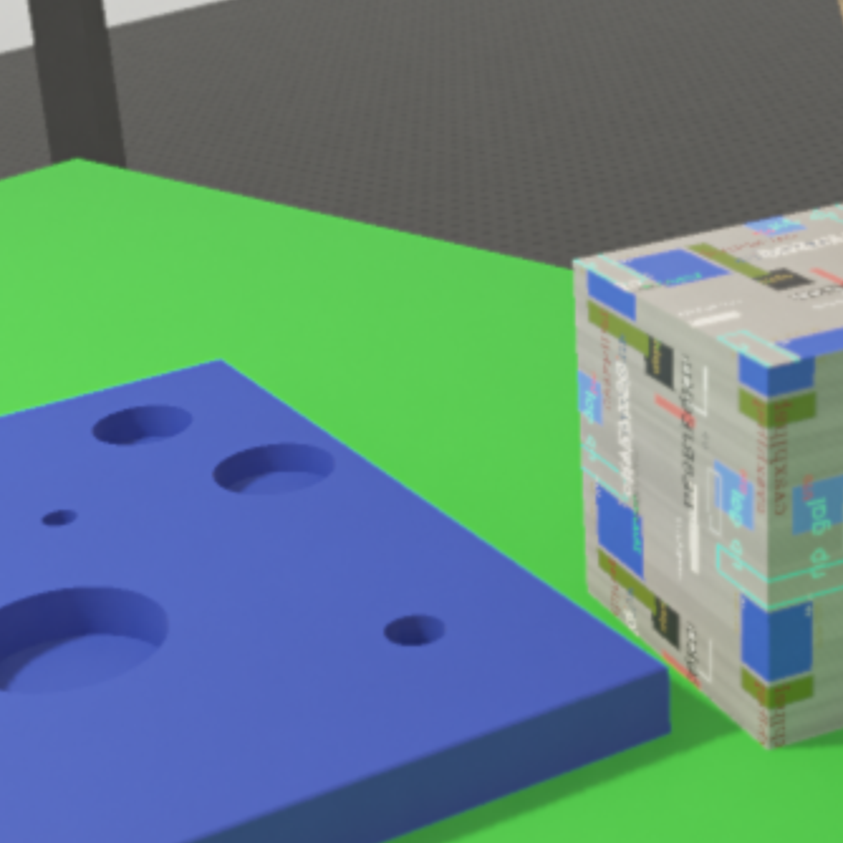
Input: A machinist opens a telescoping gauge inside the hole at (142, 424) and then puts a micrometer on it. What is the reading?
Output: 3 centimeters.
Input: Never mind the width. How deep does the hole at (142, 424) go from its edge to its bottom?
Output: 1 centimeter.
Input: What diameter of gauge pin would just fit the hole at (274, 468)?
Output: 3 centimeters.
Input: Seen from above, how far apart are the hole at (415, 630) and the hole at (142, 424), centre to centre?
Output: 13 centimeters.
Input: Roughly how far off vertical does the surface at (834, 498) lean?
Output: 0°.
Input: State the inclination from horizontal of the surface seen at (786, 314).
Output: 0°.
